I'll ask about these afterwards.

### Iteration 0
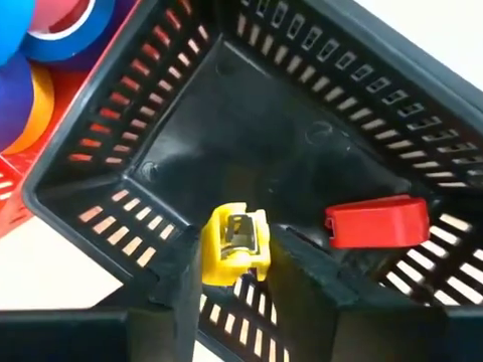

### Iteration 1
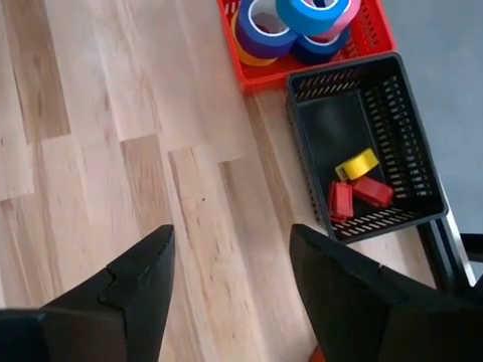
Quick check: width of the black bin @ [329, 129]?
Just about 11.4 centimeters.
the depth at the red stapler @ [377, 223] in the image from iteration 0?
About 13.3 centimeters from the camera.
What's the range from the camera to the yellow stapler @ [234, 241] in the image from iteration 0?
Depth: 9.7 centimeters.
